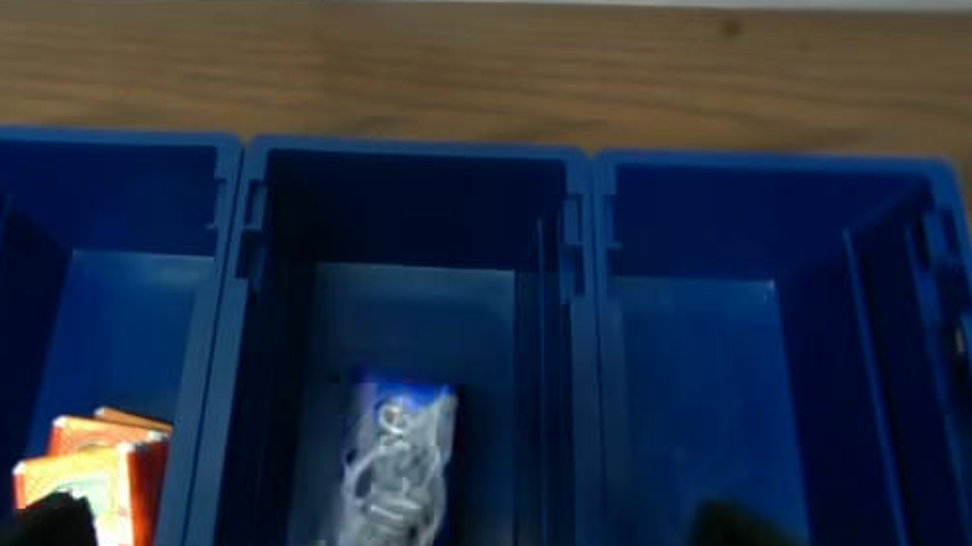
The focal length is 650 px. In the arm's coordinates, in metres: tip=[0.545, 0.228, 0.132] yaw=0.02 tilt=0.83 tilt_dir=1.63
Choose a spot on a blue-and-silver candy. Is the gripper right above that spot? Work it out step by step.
Blue-and-silver candy: at (399, 458)
Spot straight below the gripper: (414, 512)
Gap right in the image ≈ -0.006 m
Gap up in the image ≈ 0.016 m
Image right, in the arm's axes = (cos(yaw), sin(yaw)) = (cos(0.02), sin(0.02)) = (1.000, 0.020)
Image up, in the arm's axes = (-sin(yaw), cos(yaw)) = (-0.020, 1.000)
Move = gap right · image right + gap up · image up = -0.006 · (1.000, 0.020) + 0.016 · (-0.020, 1.000) = (-0.006, 0.016) m
Goal = tip + move = (0.545, 0.228) + (-0.006, 0.016) = (0.539, 0.244) m
Length of the move = √((-0.006)² + 0.016²) = 0.017 m
Lined up (within 0.02 m)? 0.017 < 0.02, so yes
